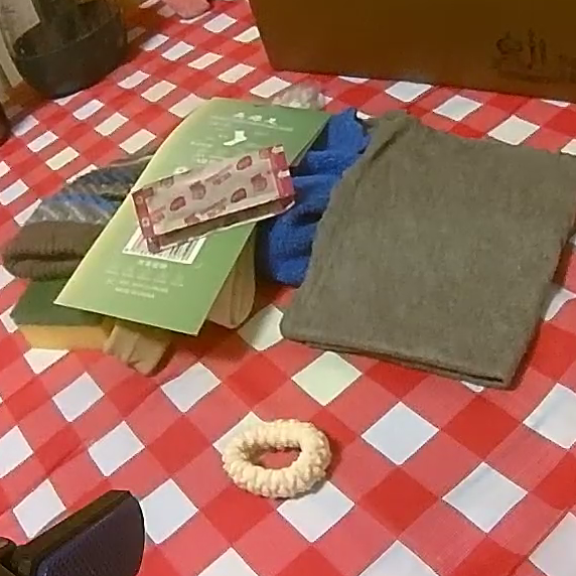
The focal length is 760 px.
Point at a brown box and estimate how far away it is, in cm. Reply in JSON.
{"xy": [470, 6], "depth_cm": 48.6}
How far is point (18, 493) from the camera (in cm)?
37.5
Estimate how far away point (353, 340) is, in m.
0.39
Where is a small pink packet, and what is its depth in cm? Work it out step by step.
Location: (213, 202)
Opposite edges: (138, 222), (290, 174)
Span in the image = √((290 − 138)² + (222 − 174)²) = 159 px
True span ≈ 9.0 cm
Depth = focal length × true span / span in the image = 760 × 9.0 / 159 = 43.0 cm
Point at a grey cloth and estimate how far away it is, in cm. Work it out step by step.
Location: (440, 253)
Opposite edges: (323, 213), (555, 287)
Span in the image = √((555 − 323)² + (287 − 213)²) = 244 px
True span ≈ 13.9 cm
Depth = focal length × true span / span in the image = 760 × 13.9 / 244 = 43.3 cm
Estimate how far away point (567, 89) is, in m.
0.50
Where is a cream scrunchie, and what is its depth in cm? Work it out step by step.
Location: (276, 454)
Opposite edges: (222, 465), (334, 455)
Span in the image = √((334 − 222)² + (465 − 455)²) = 112 px
True span ≈ 5.3 cm
Depth = focal length × true span / span in the image = 760 × 5.3 / 112 = 36.0 cm
